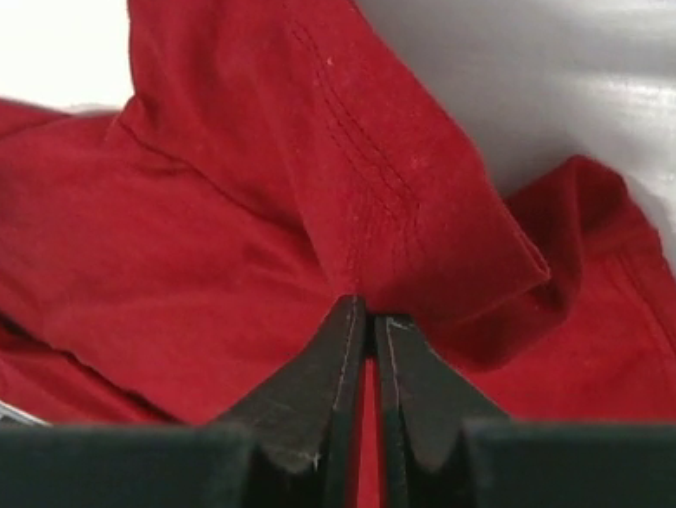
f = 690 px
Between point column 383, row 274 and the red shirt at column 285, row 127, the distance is 8 cm.
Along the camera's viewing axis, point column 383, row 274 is 15 cm out.
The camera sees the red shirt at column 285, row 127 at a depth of 21 cm.
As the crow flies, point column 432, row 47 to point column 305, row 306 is 14 cm.
